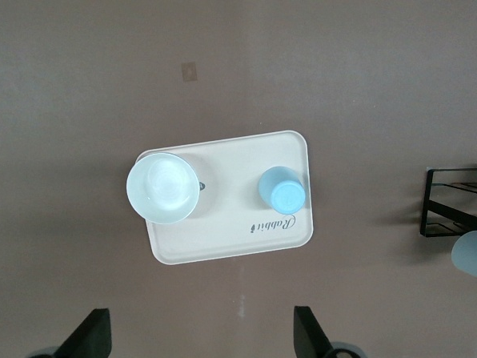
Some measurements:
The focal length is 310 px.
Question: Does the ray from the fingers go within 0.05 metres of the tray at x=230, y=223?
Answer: yes

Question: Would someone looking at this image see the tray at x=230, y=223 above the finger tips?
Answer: Yes.

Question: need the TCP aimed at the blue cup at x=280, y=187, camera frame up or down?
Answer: Shift up.

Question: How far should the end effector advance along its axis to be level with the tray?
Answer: Approx. 0.423 metres.

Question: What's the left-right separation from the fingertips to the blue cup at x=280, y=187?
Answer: Estimate: 0.099 metres right.

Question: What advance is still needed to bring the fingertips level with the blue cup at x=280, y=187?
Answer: Approx. 0.327 metres.

